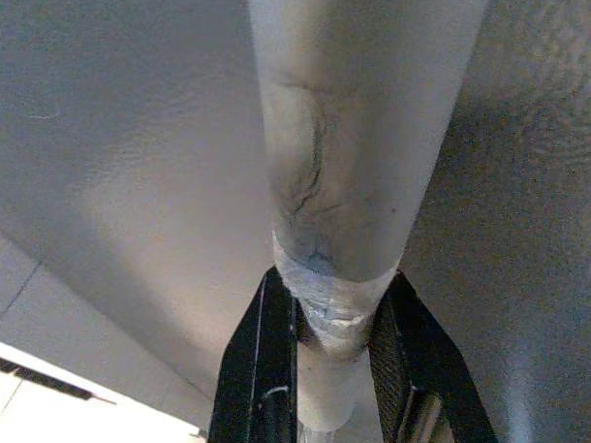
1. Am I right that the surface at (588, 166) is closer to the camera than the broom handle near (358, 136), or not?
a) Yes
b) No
b
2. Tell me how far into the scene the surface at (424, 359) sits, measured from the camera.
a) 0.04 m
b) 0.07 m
b
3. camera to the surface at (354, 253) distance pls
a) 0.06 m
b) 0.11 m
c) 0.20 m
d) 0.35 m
a
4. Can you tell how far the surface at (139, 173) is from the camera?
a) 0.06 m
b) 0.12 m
b
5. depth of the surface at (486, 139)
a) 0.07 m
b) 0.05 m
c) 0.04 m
a
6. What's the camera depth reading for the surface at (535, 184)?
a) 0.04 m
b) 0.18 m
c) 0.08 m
c
